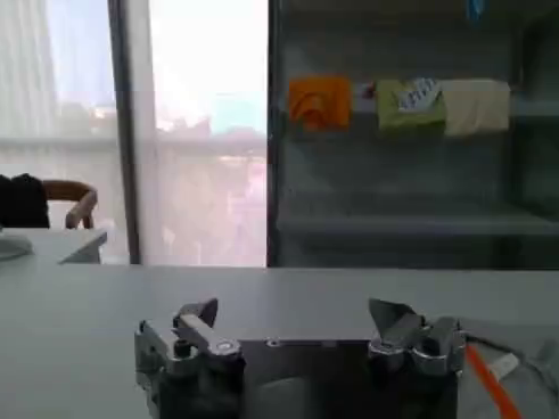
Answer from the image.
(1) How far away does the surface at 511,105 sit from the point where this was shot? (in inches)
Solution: Estimated at 43.6 inches.
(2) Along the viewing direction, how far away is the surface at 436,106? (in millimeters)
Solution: The surface at 436,106 sits about 1093 millimeters away.
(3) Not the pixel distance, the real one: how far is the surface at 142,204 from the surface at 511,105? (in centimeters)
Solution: Estimated: 155.1 centimeters.
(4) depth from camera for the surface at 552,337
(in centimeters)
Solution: Close to 39.7 centimeters.
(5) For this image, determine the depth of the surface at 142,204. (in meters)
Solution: About 1.822 meters from the camera.
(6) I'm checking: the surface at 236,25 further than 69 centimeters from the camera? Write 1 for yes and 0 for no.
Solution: 1
